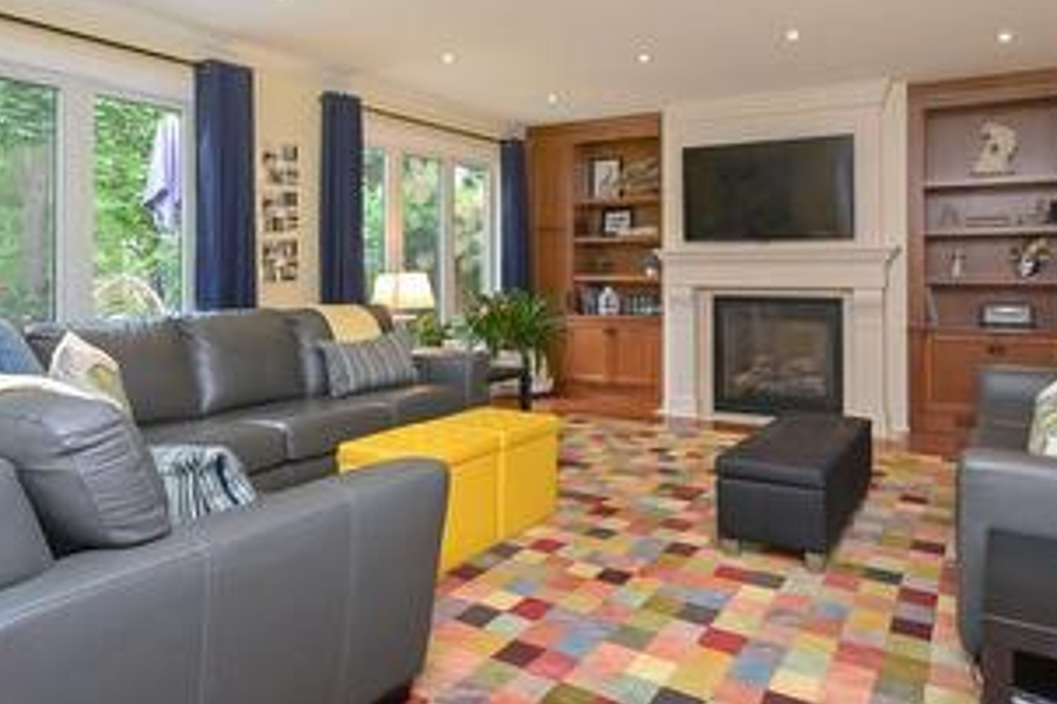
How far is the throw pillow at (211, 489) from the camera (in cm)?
166.0
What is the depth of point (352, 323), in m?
4.488
